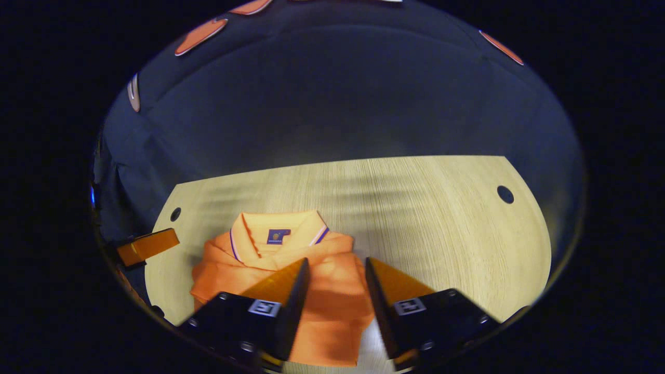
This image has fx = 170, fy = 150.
The collar at 280,223 appears at a camera distance of 0.26 m.
The folded shirt at 332,311 sits 0.15 m from the camera.
Seen from the camera, the point at 435,197 lies at a depth of 0.26 m.
The segment joining the folded shirt at 332,311 and the collar at 280,223 has a length of 0.17 m.
A string stretched from the point at 372,121 to the point at 253,99 would measure 0.21 m.
